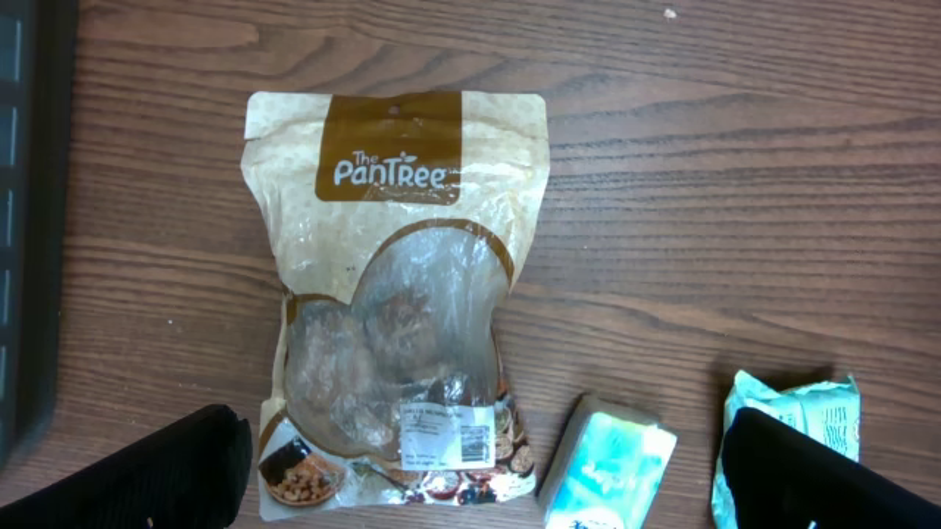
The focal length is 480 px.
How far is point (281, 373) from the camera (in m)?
0.24
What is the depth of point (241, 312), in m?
0.27
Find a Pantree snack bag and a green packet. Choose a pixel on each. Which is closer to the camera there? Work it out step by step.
Pantree snack bag: pixel (397, 181), depth ≈ 22.9 cm
Green packet: pixel (615, 447), depth ≈ 25.3 cm
Depths: 22.9 < 25.3
Closer to the camera: Pantree snack bag
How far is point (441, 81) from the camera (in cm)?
25.4
